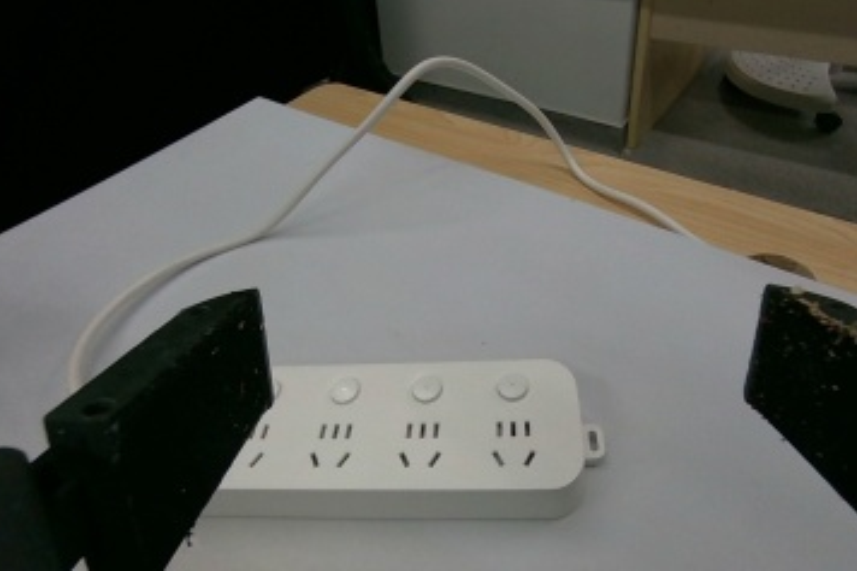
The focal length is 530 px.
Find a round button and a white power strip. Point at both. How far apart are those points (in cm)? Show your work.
Round button: pixel (511, 386), depth ≈ 25.3 cm
White power strip: pixel (441, 439), depth ≈ 23.9 cm
Offset in the image plane ≈ 3.9 cm
Depth offset = 25.3 - 23.9 = 1.4 cm
Total distance = √(offset in the image plane² + depth offset²) = √(3.9² + 1.4²) = 4.1 cm
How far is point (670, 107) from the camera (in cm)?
179.3
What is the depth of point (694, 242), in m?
0.360
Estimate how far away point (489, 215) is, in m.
0.405
